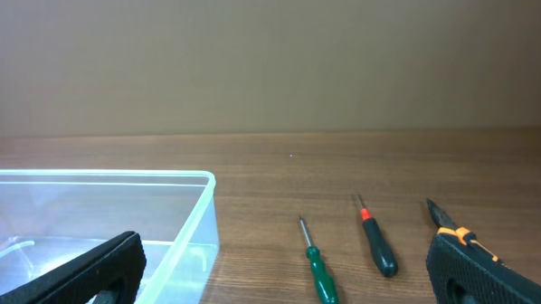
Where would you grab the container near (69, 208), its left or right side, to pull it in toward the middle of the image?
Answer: right
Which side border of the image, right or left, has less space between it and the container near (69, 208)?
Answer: left
